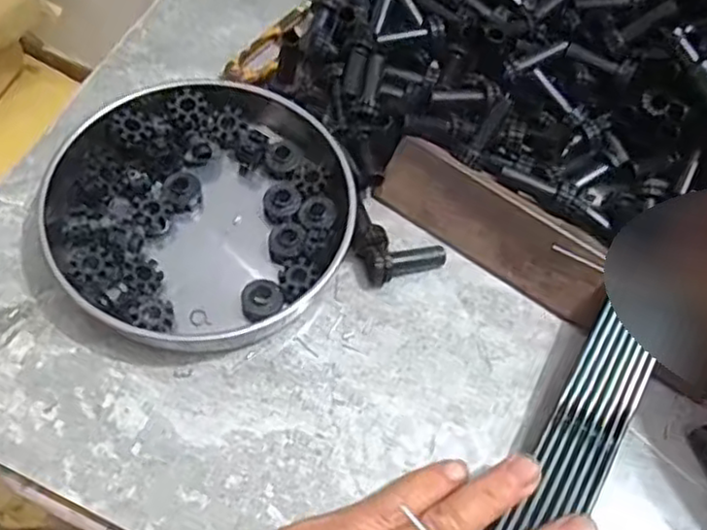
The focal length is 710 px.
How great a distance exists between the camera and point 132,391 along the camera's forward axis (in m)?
0.309

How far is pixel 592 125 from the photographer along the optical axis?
378mm

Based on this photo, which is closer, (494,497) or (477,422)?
(494,497)

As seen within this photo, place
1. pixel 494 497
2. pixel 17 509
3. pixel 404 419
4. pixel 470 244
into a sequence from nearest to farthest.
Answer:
pixel 494 497
pixel 404 419
pixel 470 244
pixel 17 509

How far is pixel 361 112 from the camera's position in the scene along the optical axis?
366mm

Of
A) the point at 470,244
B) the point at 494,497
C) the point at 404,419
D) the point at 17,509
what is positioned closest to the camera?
the point at 494,497

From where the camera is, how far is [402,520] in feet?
0.887

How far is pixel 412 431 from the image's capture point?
31.0cm

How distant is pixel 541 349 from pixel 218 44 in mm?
244

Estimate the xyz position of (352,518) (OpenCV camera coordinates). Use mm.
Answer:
(-1, 96, 270)

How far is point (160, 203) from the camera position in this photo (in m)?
0.341

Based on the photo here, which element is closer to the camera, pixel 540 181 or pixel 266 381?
pixel 266 381

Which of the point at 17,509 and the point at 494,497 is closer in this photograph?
the point at 494,497

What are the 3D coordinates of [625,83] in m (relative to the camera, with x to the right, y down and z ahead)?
(0.143, -0.095, 0.373)

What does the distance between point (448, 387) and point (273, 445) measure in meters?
0.082

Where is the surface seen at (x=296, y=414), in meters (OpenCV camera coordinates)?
(-0.025, 0.065, 0.310)

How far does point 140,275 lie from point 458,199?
0.153m

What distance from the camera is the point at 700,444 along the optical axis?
12.29 inches

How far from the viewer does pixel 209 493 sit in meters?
0.292

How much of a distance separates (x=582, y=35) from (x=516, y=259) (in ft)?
0.479

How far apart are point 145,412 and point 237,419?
0.130ft

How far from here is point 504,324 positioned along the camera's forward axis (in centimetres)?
33.8

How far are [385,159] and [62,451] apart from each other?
19.7 cm
